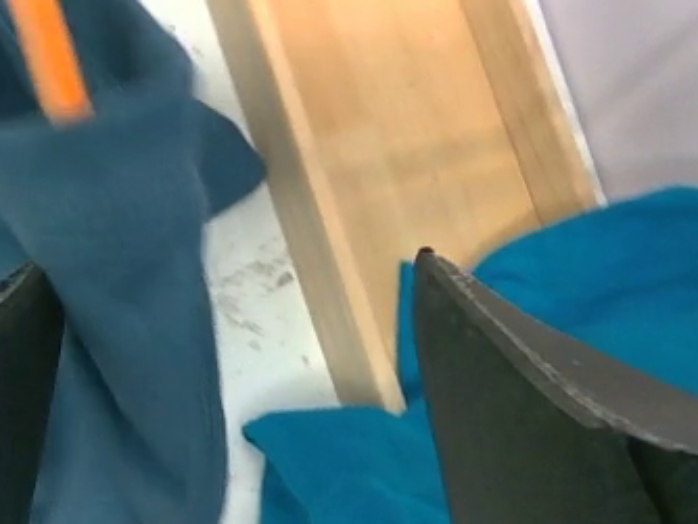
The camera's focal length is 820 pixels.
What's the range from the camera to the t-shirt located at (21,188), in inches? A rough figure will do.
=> 5
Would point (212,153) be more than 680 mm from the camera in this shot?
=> No
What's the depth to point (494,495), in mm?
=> 110
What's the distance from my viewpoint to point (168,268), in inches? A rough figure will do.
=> 5
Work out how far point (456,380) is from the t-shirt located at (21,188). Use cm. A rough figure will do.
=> 7
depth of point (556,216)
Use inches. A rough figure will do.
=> 26
